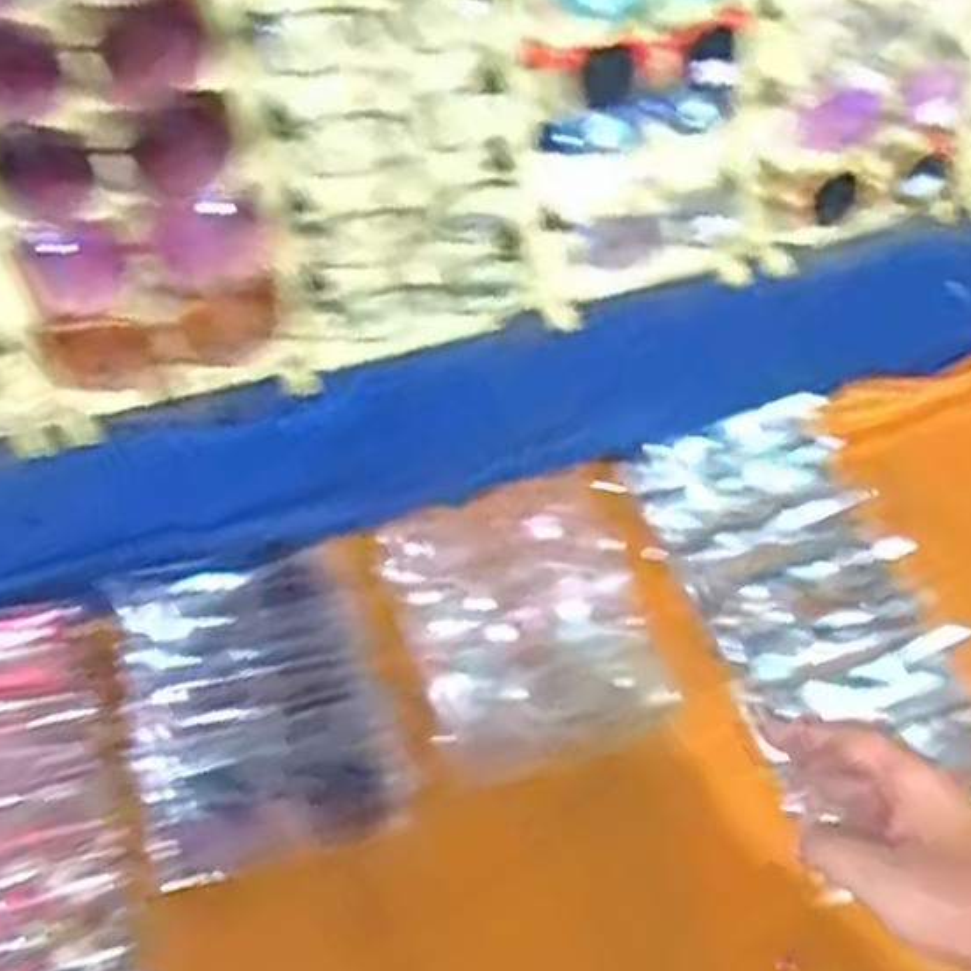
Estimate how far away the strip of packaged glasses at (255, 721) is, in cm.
83.2
